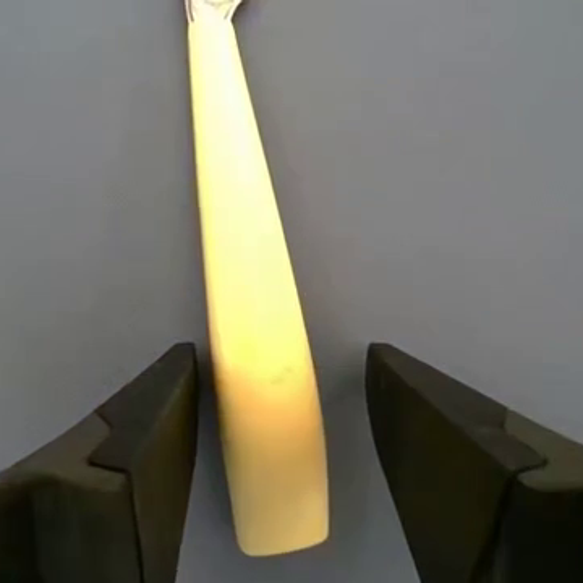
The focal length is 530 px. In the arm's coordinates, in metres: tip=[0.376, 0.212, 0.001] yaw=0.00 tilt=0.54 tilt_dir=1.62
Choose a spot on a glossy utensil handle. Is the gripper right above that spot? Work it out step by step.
Glossy utensil handle: at (272, 434)
Going straight down, the gripper lands at: (281, 380)
Error right in the picture ~ -0.002 m
Error up in the picture ~ -0.010 m
Picture right, in the arm's axes = (cos(yaw), sin(yaw)) = (cos(0.00), sin(0.00)) = (1.000, 0.000)
Picture up, in the arm's axes = (-sin(yaw), cos(yaw)) = (0.000, 1.000)
Move = error right * picture right + error up * picture up = -0.002 * (1.000, 0.000) + (-0.010) * (0.000, 1.000) = (-0.002, -0.010) m
Goal = tip + move = (0.376, 0.212) + (-0.002, -0.010) = (0.374, 0.202) m
Distance to move = sqrt((-0.002)**2 + (-0.010)**2) = 0.010 m
Lined up (within 0.02 m)? 0.010 < 0.02, so yes
